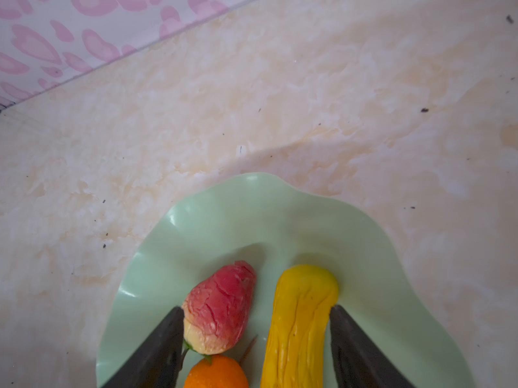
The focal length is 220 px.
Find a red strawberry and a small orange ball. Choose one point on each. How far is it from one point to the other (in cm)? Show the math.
Red strawberry: at (216, 305), depth: about 15.6 cm
Small orange ball: at (222, 373), depth: about 15.3 cm
Gap in the image plane: about 4.4 cm
Depth gap = 15.6 - 15.3 = 0.3 cm
Total distance = sqrt(gap in the image plane^2 + depth gap^2) = sqrt(4.4^2 + 0.3^2) = 4.4 cm
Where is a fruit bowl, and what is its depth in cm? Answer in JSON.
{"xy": [253, 220], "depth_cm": 17.3}
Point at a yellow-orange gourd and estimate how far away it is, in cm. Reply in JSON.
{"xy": [307, 288], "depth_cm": 14.3}
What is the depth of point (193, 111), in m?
0.288
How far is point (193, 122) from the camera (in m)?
0.282
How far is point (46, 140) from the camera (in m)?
0.409
